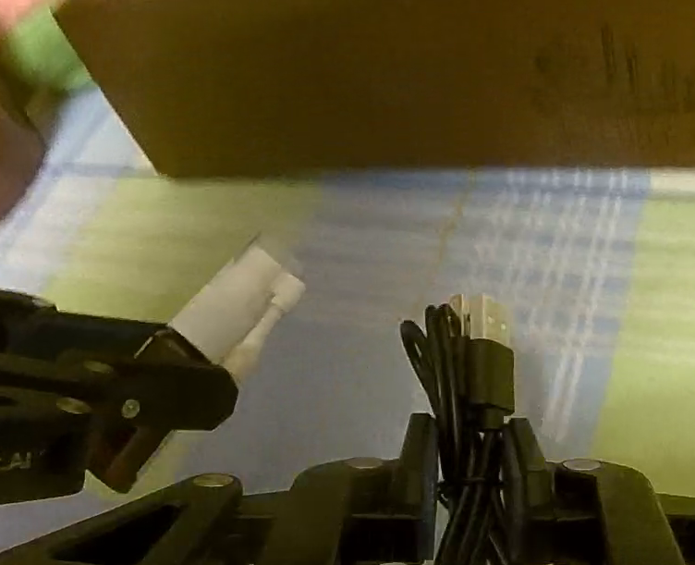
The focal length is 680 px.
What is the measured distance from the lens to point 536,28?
21.9 cm

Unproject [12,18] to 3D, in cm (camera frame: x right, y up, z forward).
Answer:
(-25.0, 18.5, 43.3)

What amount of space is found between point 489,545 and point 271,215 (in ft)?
0.76

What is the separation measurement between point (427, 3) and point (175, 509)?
0.638ft

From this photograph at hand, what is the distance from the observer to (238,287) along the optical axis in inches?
8.18

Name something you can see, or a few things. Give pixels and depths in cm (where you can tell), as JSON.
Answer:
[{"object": "bottle", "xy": [235, 302], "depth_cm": 20.5}, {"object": "coiled black USB cable", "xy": [470, 368]}]

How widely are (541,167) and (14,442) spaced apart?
8.99 inches

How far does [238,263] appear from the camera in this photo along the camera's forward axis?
0.702ft

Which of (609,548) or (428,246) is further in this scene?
(428,246)

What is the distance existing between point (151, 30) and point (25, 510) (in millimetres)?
215

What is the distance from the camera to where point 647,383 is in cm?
20.6

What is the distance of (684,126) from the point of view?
22.9 cm

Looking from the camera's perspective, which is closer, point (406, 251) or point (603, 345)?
point (603, 345)

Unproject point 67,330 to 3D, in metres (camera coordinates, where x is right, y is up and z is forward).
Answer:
(-0.081, -0.014, 0.187)

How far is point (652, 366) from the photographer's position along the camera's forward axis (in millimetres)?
208

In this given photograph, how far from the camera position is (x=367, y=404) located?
24.3cm

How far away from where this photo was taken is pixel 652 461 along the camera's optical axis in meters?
0.19

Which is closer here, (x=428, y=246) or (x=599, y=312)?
(x=599, y=312)
